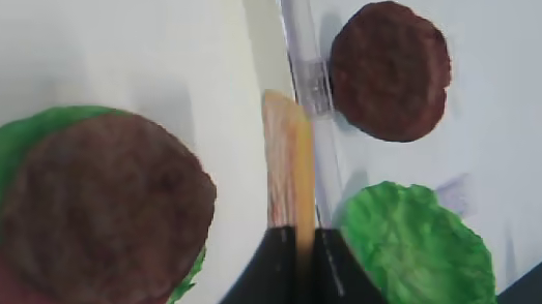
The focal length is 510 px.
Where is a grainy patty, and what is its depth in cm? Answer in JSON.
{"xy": [106, 212], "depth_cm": 22.3}
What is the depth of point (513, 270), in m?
0.52
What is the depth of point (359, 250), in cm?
36.0
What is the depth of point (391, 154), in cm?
40.1
